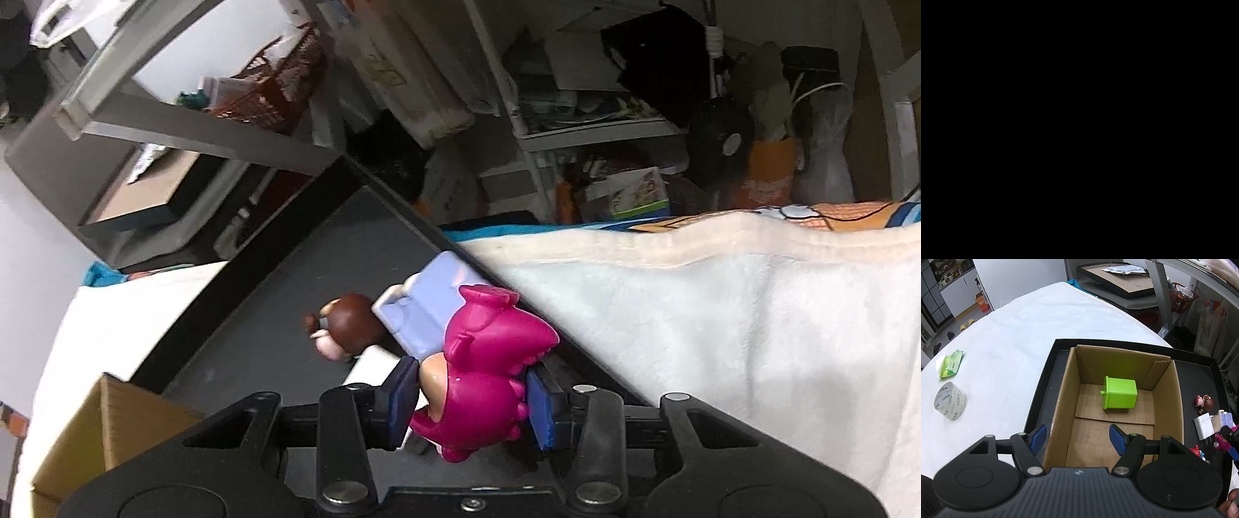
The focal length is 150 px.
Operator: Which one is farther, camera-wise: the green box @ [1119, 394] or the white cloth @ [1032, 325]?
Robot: The white cloth.
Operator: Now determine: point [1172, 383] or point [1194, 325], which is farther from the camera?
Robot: Point [1194, 325].
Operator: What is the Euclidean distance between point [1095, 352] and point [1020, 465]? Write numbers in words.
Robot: One hundred eighty-four millimetres.
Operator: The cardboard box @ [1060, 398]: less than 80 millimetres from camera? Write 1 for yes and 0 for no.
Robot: 0
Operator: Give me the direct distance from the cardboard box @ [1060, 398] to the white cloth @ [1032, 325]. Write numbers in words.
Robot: Three hundred fifty-eight millimetres.
